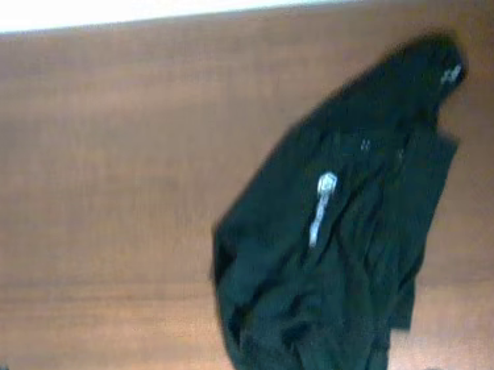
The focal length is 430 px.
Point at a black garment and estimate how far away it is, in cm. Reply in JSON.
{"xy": [319, 238], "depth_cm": 50.1}
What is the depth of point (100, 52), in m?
0.60
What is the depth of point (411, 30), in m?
0.60
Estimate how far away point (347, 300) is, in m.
0.48
